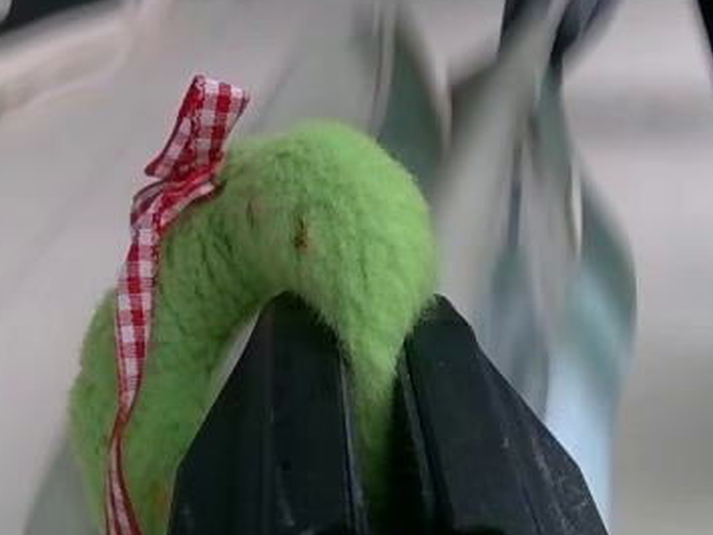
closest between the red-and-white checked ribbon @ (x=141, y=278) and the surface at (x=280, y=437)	the surface at (x=280, y=437)
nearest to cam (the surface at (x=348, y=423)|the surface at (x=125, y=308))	the surface at (x=348, y=423)
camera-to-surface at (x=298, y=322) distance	8 cm
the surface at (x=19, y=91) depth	58 cm
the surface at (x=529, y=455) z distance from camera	7 cm
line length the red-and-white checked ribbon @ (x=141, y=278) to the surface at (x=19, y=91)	55 cm
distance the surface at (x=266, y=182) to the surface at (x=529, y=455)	4 cm
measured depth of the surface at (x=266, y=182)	9 cm
